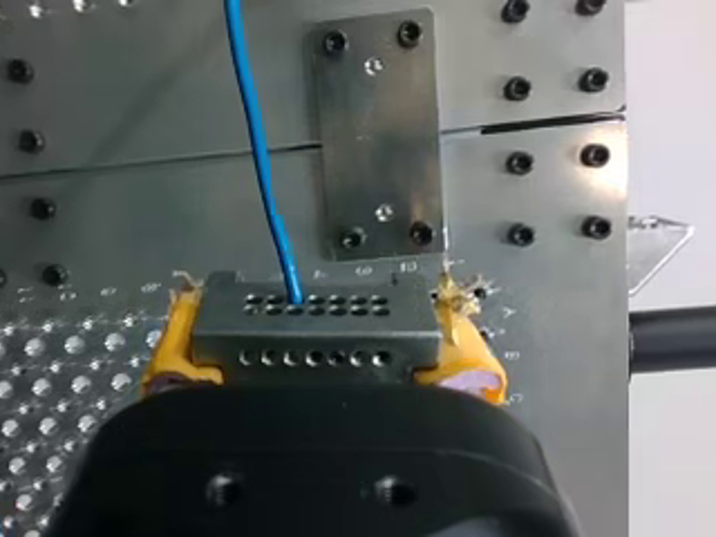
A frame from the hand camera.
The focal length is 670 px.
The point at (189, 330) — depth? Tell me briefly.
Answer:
Close to 12.3 cm.
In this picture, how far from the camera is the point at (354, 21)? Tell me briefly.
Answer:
It's about 27.8 cm away.
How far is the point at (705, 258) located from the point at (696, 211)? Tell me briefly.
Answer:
roughly 2.5 cm
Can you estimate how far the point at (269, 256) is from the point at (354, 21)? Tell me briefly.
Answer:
That's roughly 10.6 cm.
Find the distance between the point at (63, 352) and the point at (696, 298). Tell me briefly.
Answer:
About 30.6 cm apart.
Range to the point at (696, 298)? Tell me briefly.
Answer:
Somewhere near 33.5 cm.
